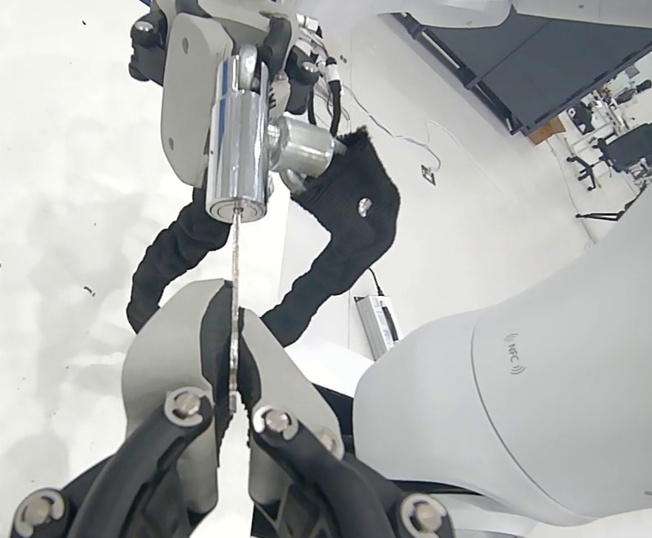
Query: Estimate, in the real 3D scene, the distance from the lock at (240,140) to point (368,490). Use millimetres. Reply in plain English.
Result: It's about 105 millimeters.
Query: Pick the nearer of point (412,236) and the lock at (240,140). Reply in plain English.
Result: The lock at (240,140), I think.
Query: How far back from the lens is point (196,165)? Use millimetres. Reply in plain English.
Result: 159 millimeters.
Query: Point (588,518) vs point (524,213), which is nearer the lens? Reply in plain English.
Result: Point (588,518) is nearer.
